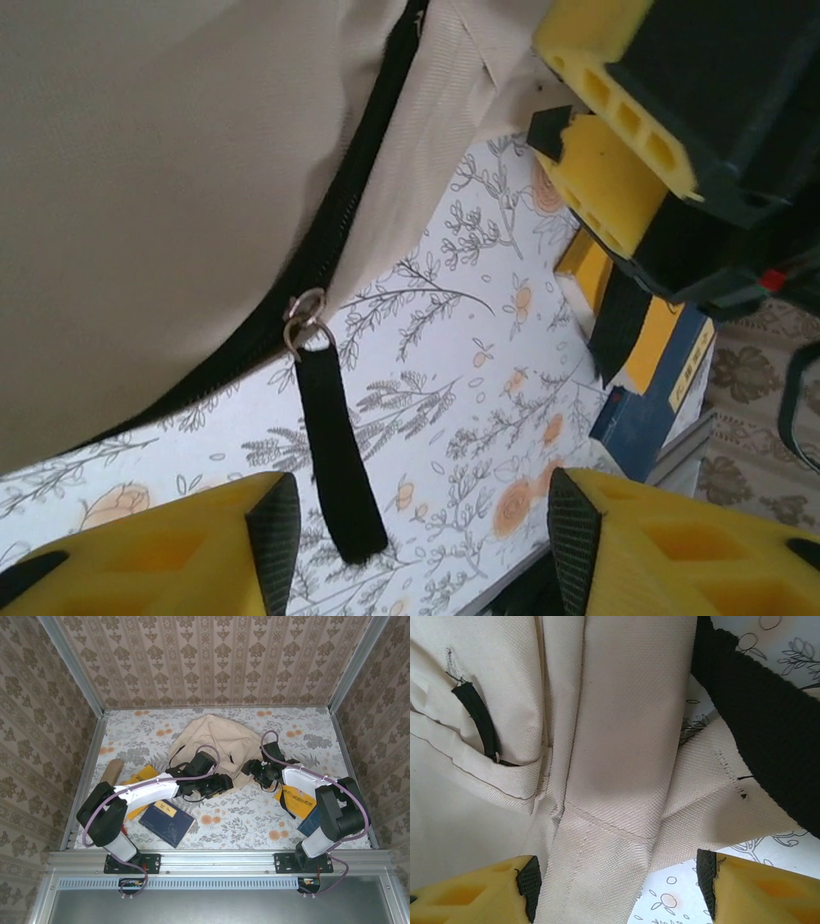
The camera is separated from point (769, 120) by 0.101 meters.
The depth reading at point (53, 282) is 0.124 meters.
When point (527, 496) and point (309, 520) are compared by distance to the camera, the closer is point (309, 520).
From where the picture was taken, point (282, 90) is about 0.144 meters away.
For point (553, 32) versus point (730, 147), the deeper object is point (553, 32).
